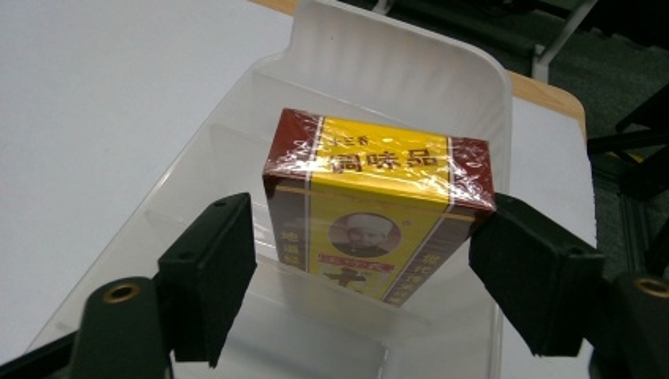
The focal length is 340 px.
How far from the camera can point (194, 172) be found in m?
0.178

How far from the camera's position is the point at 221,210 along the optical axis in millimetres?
85

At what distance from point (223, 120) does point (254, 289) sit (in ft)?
0.310

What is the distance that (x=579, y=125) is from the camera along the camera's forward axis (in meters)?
0.347

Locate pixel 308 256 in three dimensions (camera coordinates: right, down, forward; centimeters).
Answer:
(-0.9, 2.4, 12.4)

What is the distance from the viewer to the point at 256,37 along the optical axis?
317 mm

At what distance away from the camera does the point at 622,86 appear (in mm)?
1632

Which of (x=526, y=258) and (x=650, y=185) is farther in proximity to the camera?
(x=650, y=185)

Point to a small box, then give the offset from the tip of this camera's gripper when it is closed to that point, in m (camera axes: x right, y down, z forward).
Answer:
(379, 209), offset (0.002, -0.002, -0.029)

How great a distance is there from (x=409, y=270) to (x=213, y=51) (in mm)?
268

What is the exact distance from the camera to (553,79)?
1.564 meters

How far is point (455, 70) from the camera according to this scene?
0.662ft

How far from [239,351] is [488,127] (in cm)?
17.8

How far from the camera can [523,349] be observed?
200 millimetres

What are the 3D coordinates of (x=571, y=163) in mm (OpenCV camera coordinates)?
(200, -22, 286)

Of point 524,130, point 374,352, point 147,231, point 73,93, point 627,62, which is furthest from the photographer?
point 627,62

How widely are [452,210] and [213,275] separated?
2.17 inches
